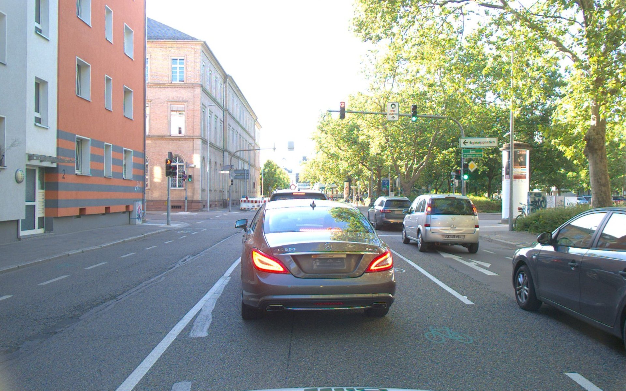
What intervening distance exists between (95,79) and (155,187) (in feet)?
78.8

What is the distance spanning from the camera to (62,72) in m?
18.0

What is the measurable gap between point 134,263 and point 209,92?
3825 centimetres

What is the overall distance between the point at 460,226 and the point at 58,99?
13.7m

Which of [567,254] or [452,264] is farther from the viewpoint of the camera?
[452,264]

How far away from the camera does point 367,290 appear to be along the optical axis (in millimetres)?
5608

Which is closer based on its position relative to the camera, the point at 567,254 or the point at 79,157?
the point at 567,254

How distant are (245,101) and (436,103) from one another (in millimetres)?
30509

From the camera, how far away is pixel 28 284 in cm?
932

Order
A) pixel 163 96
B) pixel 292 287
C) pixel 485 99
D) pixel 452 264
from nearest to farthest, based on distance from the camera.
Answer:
pixel 292 287 → pixel 452 264 → pixel 163 96 → pixel 485 99

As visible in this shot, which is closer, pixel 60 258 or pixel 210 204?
pixel 60 258

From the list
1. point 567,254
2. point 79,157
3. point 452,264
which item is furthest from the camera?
point 79,157

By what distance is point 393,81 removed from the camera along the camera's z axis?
49820 mm

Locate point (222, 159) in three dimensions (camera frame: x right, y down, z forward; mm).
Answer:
(-10114, -3350, 55824)

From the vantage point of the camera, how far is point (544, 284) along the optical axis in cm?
692

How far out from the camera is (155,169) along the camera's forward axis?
44.1m

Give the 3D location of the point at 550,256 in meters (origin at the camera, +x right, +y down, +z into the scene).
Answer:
(2.98, 0.78, 6.75)

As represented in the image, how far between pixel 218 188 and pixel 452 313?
158 feet

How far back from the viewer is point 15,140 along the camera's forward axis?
15.1m

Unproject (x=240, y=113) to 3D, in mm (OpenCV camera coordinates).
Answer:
(-10157, -9806, 69031)

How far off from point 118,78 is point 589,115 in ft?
63.0

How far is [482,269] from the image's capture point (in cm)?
1135

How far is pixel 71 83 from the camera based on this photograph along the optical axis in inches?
736
